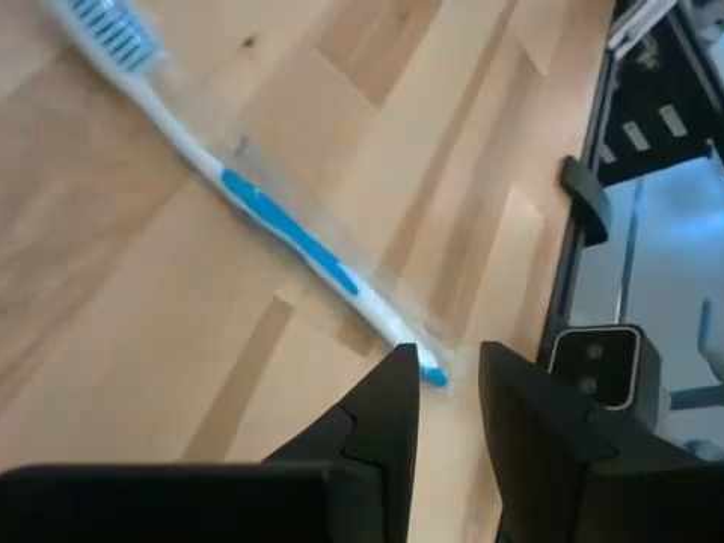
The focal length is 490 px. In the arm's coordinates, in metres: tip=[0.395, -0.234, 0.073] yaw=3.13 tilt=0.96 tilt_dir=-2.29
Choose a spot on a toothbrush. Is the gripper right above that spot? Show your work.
Toothbrush: pixel (106, 29)
Spot straight below the gripper: (286, 385)
Offset right in the image ≈ -0.073 m
Offset up in the image ≈ 0.092 m
Image right, in the arm's axes = (cos(yaw), sin(yaw)) = (cos(3.13), sin(3.13)) = (-1.000, 0.012)
Image up, in the arm's axes = (-sin(yaw), cos(yaw)) = (-0.012, -1.000)
Move = offset right · image right + offset up · image up = -0.073 · (-1.000, 0.012) + 0.092 · (-0.012, -1.000) = (0.072, -0.093) m
Goal = tip + move = (0.395, -0.234) + (0.072, -0.093) = (0.467, -0.327) m
Length of the move = √(0.072² + (-0.093)²) = 0.118 m
Lined up (within 0.02 m)? 0.118 ≥ 0.02, so no
